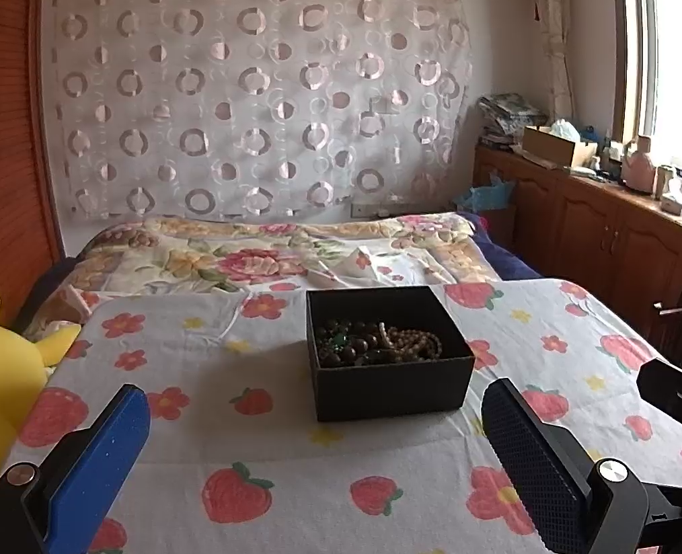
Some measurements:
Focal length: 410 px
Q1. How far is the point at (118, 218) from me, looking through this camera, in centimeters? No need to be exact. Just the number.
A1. 202

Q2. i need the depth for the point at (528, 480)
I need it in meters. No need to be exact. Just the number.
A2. 0.08

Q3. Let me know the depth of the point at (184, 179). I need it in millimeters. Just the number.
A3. 2037

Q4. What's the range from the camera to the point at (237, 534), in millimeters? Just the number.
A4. 224

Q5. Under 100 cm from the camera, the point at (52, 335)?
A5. Yes.

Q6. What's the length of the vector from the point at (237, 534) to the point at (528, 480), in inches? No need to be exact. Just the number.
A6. 8

